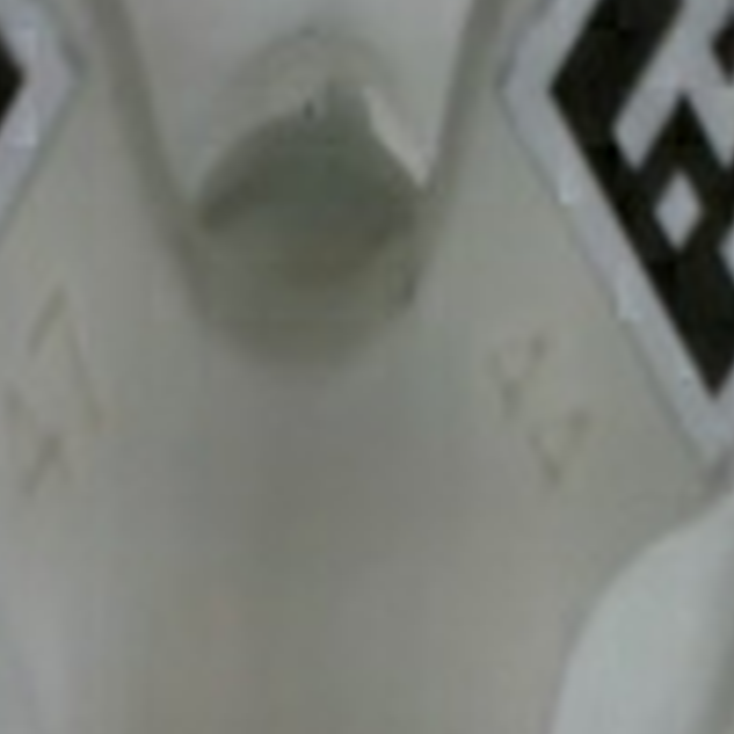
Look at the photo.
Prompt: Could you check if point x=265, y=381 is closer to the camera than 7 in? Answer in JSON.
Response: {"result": true}

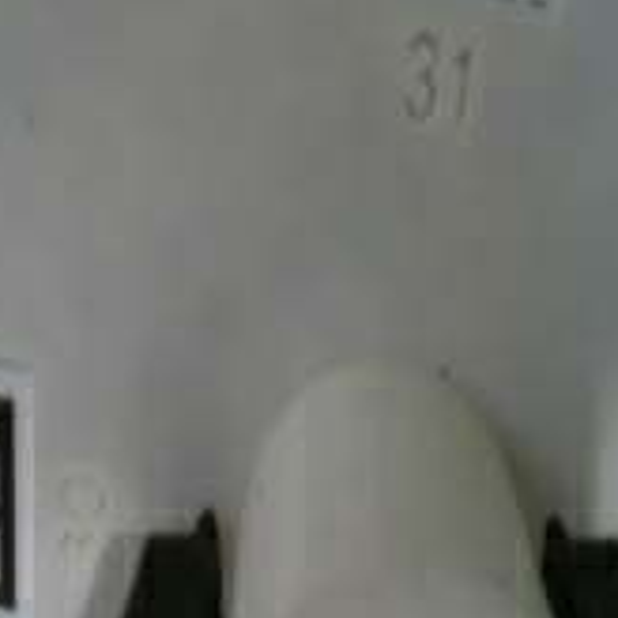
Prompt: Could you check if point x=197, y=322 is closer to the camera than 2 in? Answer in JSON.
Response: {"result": false}

